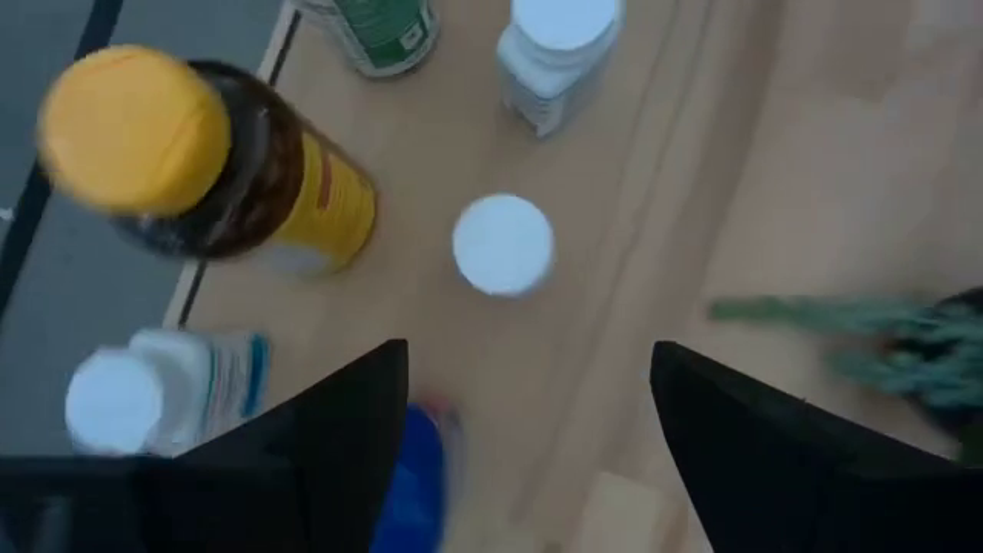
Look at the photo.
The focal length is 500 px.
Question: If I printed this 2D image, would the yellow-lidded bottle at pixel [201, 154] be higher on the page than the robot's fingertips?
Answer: yes

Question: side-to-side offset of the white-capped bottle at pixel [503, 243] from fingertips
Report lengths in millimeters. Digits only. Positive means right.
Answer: -7

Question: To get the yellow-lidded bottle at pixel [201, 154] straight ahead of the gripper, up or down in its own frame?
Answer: up

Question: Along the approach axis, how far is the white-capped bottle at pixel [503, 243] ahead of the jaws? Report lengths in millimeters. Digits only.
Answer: 83

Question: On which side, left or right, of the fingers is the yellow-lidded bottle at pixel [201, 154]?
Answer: left

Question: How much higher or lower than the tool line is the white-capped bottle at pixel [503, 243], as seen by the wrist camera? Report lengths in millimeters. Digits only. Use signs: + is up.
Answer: 5

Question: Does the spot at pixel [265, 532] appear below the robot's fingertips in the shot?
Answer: yes

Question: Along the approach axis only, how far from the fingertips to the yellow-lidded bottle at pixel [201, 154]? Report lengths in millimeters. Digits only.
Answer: 43

